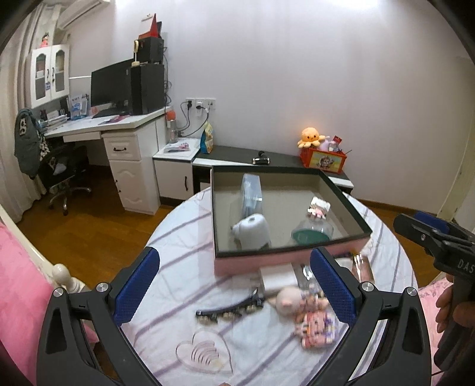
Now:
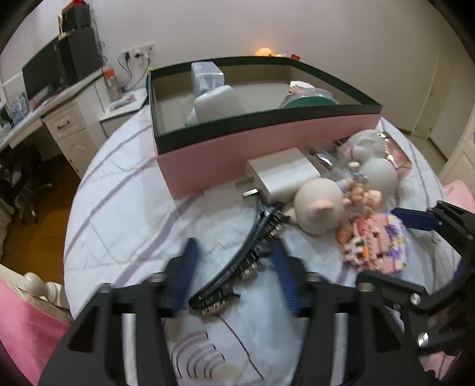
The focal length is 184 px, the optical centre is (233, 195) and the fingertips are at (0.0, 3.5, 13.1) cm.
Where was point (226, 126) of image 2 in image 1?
[253, 252]
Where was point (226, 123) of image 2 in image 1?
[254, 253]
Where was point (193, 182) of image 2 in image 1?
[228, 271]
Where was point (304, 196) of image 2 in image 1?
[281, 295]
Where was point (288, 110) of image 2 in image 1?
[292, 247]
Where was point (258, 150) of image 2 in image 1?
[267, 263]
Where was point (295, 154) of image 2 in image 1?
[288, 268]
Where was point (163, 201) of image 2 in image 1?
[209, 276]
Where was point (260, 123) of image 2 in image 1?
[274, 252]
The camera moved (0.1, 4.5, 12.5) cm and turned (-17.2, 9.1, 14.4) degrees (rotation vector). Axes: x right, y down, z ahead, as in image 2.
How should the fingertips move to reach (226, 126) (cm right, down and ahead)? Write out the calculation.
Match in image 1: (253, 252)
Lens distortion: too large to triangulate
Depth by eye: about 11.5 cm
Right of the camera: about -0.4 cm
Down from the camera: about -4.5 cm
From the fingertips = (right, down, depth) - fingertips = (-0.4, -4.5, 11.5) - (0.0, 3.5, 13.1) = (-0.4, -8.0, -1.6) cm
If I closed now, would that point be between the fingertips? no
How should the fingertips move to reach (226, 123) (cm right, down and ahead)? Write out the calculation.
Match in image 1: (254, 253)
Lens distortion: too large to triangulate
Depth by eye: about 11.3 cm
Right of the camera: about -0.5 cm
Down from the camera: about -4.7 cm
From the fingertips = (right, down, depth) - fingertips = (-0.5, -4.7, 11.3) - (0.0, 3.5, 13.1) = (-0.5, -8.2, -1.8) cm
If I closed now, would that point be between the fingertips? no
